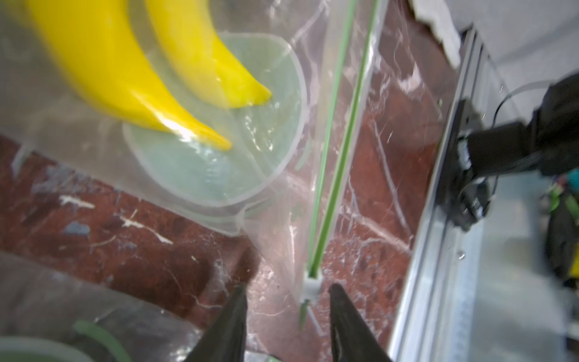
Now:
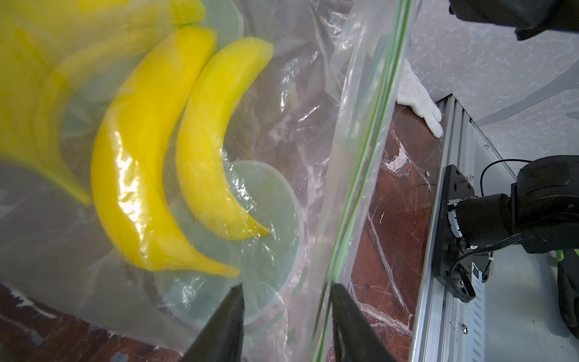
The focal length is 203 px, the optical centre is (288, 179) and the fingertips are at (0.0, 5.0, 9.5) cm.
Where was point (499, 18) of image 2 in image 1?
out of view
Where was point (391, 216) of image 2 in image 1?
[400, 137]
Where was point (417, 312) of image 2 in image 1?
[418, 234]
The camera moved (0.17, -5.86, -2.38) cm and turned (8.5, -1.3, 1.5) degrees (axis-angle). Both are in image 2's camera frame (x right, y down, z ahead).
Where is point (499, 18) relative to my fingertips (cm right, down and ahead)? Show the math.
Match in image 1: out of view, so can't triangulate
Depth: about 10.6 cm
Right of the camera: about 11.1 cm
Down from the camera: about -7.9 cm
From the fingertips = (right, down, depth) - fingertips = (11.1, -7.9, 10.6) - (0.0, 5.0, 9.5) = (11.1, -12.9, 1.1) cm
Between the fingers? no
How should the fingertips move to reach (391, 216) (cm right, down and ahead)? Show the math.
Match in image 1: (400, 137)
Lens distortion: small, but non-square pixels can throw off triangulation
Depth: about 26.2 cm
Right of the camera: about 13.3 cm
Down from the camera: about 4.4 cm
From the fingertips = (right, down, depth) - fingertips = (13.3, 4.4, 26.2) - (0.0, 5.0, 9.5) = (13.3, -0.6, 16.7) cm
Between the fingers? no
